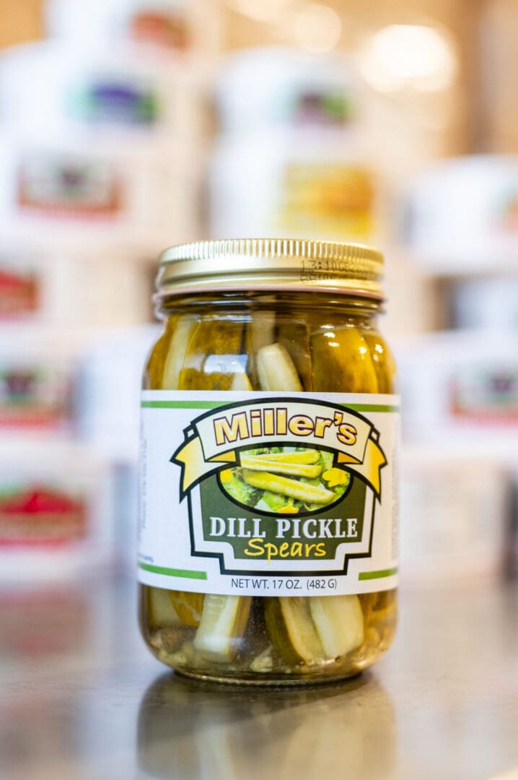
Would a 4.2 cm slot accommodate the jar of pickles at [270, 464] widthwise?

No.

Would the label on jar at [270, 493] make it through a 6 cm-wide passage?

No.

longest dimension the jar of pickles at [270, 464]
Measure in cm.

13.9 cm.

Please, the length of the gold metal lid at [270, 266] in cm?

7.0 cm.

